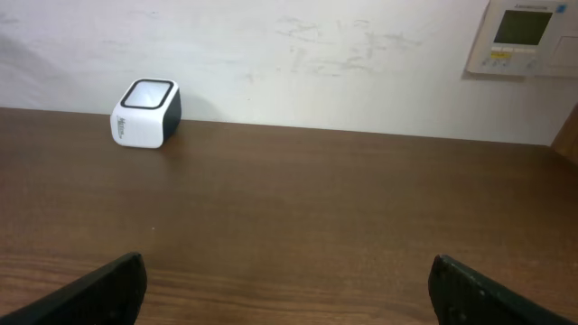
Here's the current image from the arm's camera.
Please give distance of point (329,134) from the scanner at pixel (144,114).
35.1 centimetres
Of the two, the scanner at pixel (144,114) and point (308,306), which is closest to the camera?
Point (308,306)
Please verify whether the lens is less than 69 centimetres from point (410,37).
Yes
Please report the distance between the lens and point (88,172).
43.4 centimetres
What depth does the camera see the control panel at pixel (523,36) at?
53.3 centimetres
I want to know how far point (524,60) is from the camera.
55.3 centimetres
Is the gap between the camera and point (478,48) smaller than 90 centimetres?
Yes
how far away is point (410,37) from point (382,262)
42.6 centimetres
